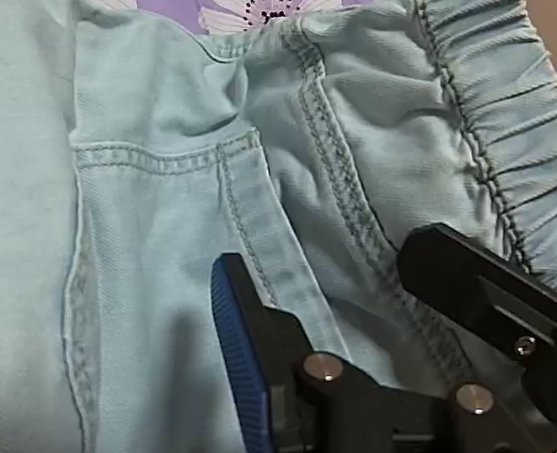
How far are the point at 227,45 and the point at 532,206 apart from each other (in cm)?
10.7

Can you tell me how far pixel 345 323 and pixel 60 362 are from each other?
89 mm

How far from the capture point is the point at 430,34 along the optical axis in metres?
0.144

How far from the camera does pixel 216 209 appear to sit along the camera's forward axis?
144 millimetres

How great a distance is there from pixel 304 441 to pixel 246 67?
0.121 meters

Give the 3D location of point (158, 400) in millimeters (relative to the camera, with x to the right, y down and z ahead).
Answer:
(-26, 42, 117)

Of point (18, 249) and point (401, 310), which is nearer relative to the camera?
point (18, 249)

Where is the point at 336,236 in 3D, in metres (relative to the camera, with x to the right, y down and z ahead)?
(0.017, 0.003, 0.148)

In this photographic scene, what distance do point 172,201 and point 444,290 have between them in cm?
7.5

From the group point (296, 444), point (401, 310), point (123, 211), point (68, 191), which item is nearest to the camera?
point (296, 444)

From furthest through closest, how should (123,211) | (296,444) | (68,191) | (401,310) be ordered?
(401,310) → (123,211) → (68,191) → (296,444)

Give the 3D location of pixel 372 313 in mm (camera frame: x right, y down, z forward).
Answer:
(28, 25, 148)

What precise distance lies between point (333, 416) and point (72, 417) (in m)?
0.042

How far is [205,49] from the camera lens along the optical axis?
0.509ft

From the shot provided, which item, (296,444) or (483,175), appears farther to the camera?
(483,175)

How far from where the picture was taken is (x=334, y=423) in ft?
0.235

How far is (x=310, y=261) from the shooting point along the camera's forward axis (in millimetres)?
150

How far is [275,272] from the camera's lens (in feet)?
0.471

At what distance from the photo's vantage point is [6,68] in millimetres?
91

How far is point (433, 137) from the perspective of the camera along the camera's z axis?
14.3 cm

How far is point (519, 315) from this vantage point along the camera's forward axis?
105 mm

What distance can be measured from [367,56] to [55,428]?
0.131 meters
